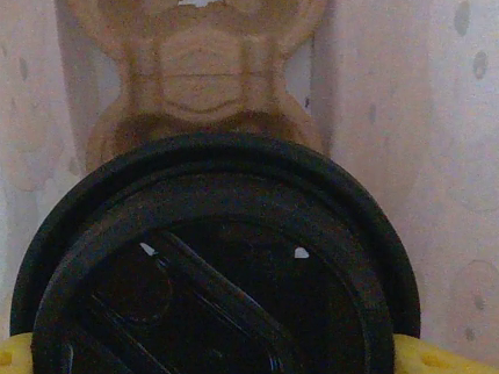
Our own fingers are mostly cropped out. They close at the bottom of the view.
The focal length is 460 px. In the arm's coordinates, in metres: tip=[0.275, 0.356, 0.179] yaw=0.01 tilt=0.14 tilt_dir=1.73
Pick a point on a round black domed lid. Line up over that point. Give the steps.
Round black domed lid: at (216, 337)
Spot straight below the gripper: (222, 363)
Gap right in the image ≈ -0.002 m
Gap up in the image ≈ 0.009 m
Image right, in the arm's axes = (cos(yaw), sin(yaw)) = (cos(0.01), sin(0.01)) = (1.000, 0.010)
Image up, in the arm's axes = (-sin(yaw), cos(yaw)) = (-0.010, 1.000)
Move = gap right · image right + gap up · image up = -0.002 · (1.000, 0.010) + 0.009 · (-0.010, 1.000) = (-0.002, 0.009) m
Target = tip + move = (0.275, 0.356) + (-0.002, 0.009) = (0.273, 0.365) m
Distance to move = √((-0.002)² + 0.009²) = 0.009 m
Lined up already (within 0.02 m)? 0.009 < 0.02, so yes
